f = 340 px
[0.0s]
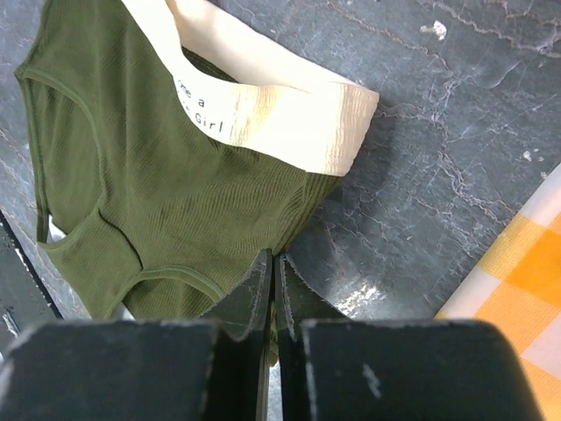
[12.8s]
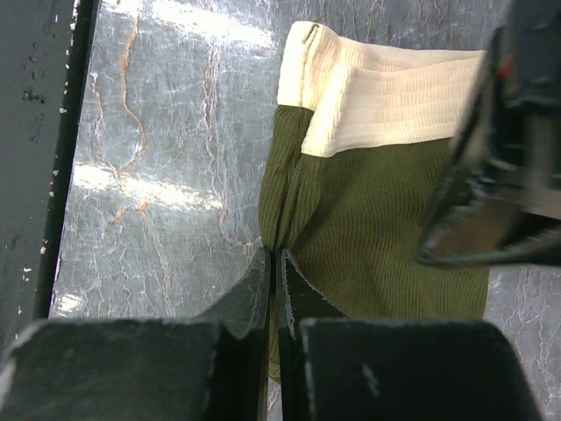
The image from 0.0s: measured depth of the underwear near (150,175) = 8.5 in.
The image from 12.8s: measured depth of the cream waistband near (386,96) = 6.9 in.
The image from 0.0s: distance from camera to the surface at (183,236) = 8.0 in.
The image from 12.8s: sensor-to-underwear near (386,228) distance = 7.4 in.
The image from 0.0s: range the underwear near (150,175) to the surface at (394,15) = 6.3 in.
